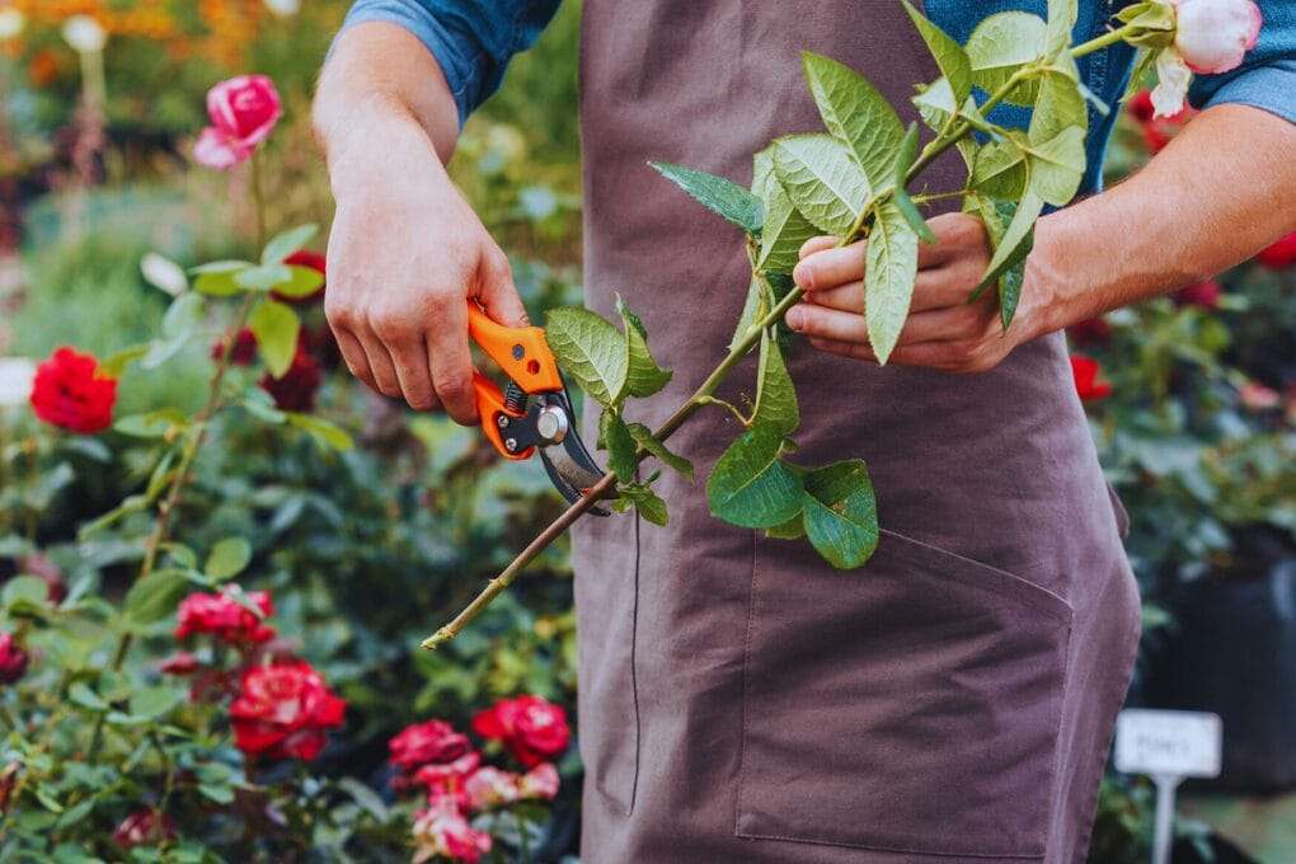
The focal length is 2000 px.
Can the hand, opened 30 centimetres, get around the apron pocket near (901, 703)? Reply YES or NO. YES
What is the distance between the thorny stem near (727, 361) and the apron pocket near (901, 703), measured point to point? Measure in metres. approx. 0.221 metres
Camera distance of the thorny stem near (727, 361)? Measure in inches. approx. 35.4 inches
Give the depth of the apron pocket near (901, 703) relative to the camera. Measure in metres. approx. 1.010 metres
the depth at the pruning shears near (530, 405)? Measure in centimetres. approx. 98.2 centimetres
